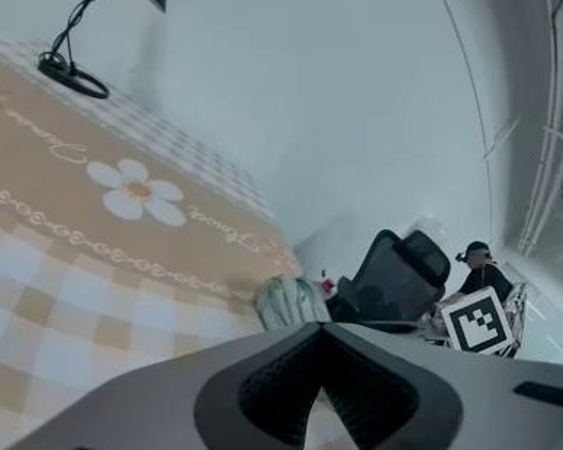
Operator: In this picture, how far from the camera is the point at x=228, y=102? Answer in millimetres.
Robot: Maybe 710 millimetres.
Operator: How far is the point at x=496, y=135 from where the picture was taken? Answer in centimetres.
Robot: 101.5 centimetres or so.
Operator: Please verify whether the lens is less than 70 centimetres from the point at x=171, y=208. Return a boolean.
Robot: True
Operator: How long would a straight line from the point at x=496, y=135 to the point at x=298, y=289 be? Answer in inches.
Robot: About 70.2 inches.
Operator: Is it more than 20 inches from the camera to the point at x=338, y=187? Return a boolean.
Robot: True
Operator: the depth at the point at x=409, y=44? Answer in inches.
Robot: About 26.0 inches from the camera.
